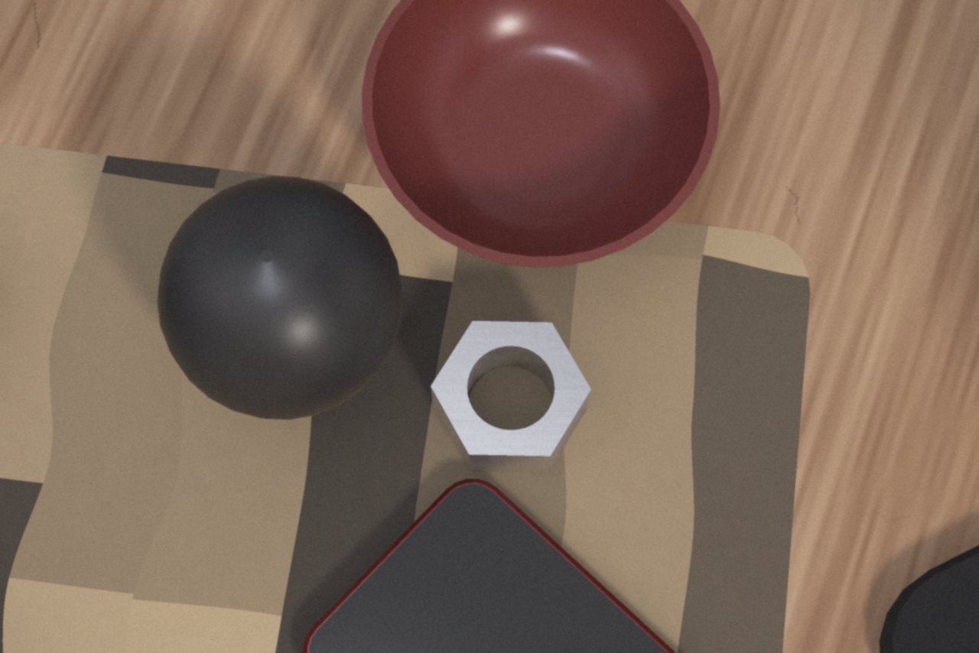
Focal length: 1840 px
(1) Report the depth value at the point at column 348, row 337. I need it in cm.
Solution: 47.9
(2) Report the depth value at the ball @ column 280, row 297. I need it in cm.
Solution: 47.0
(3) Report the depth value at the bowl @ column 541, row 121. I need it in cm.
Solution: 55.1
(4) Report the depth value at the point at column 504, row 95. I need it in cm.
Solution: 55.4
